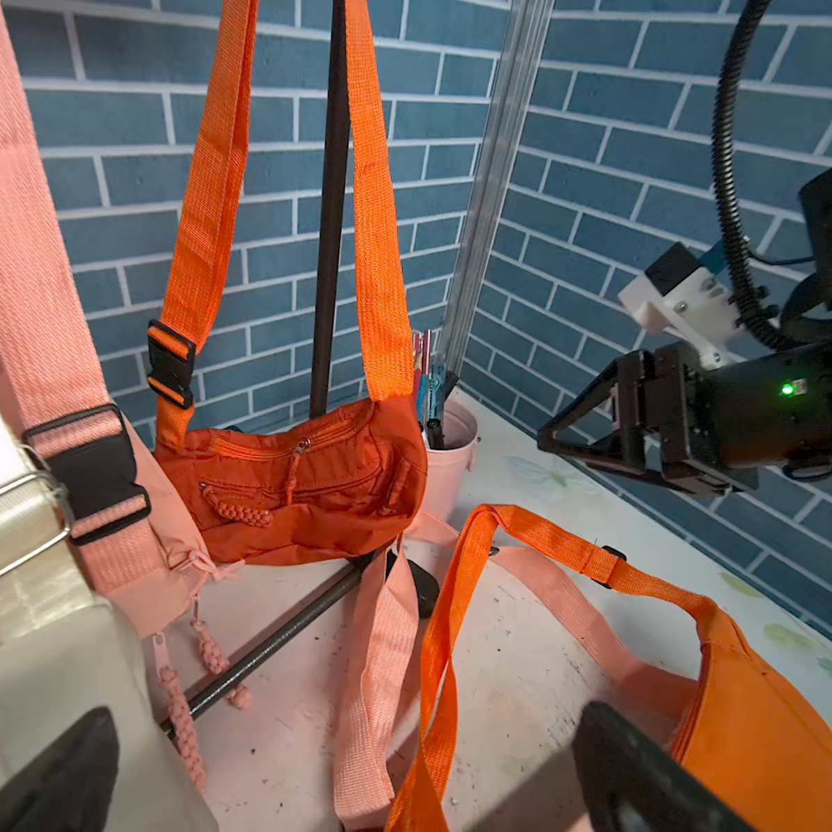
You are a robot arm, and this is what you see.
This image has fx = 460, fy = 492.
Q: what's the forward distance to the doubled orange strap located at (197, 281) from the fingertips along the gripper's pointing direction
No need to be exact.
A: Estimated 30 cm.
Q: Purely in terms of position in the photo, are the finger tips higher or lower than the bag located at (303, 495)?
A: In the photo, the finger tips appear lower than the bag located at (303, 495).
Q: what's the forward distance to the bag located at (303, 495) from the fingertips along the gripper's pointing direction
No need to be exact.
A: Estimated 31 cm.
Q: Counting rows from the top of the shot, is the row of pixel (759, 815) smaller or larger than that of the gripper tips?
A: The row number is larger for pixel (759, 815).
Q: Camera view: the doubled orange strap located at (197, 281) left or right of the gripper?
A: Left.
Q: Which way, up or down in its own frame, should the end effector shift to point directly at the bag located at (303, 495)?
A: It's down.
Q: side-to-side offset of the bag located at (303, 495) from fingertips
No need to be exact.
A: Just about 4 cm left.
